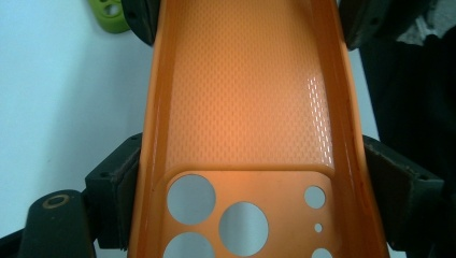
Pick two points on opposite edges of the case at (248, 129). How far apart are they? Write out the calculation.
True span ≈ 7.0 cm
Edges: (144, 129), (359, 129)
Span in pixels = 359 − 144 = 215 px
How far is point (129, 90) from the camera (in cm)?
19.2
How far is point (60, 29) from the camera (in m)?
0.204
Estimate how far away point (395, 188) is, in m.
0.062
